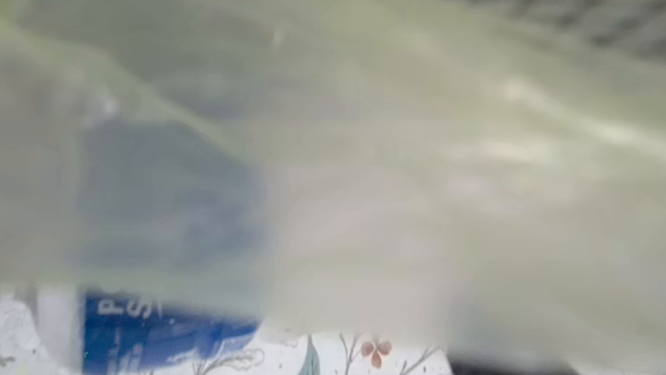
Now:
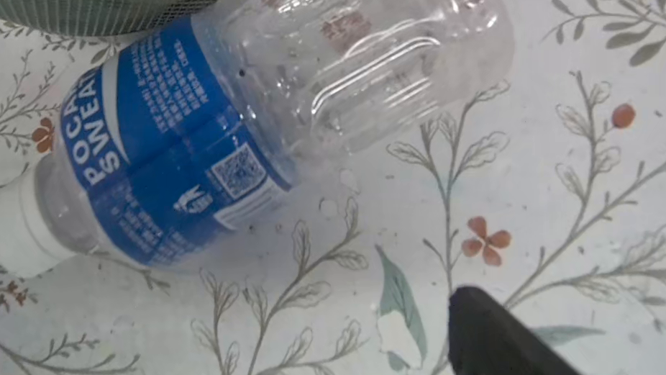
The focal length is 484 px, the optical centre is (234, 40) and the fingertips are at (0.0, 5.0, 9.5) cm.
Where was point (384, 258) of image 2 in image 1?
[309, 343]
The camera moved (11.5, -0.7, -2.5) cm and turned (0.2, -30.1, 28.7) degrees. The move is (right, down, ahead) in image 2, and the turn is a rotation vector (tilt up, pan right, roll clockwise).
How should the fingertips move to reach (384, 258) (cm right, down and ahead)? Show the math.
In image 1: (309, 343)
Lens distortion: small
Corrected for the turn = (309, 343) rotated by (-0.2, 30.1, -28.7) degrees = (834, 282)
Shift in x = 834 - 384 = 450 px
Pixels from centre = 834 - 234 = 600 px
Depth = (focal length * move right - pixels from centre * move ahead) / shift = (484 * 11.5 - 600 * (-2.5)) / 450 = (5566 - (-1500)) / 450 = 7066 / 450 = 15.7 cm
Right of the camera ≈ 4.9 cm
Down from the camera ≈ 6.6 cm
From the fingertips = (right, down, depth) - fingertips = (4.9, 6.6, 15.7) - (0.0, 5.0, 9.5) = (4.9, 1.6, 6.2) cm
Between the fingers? no
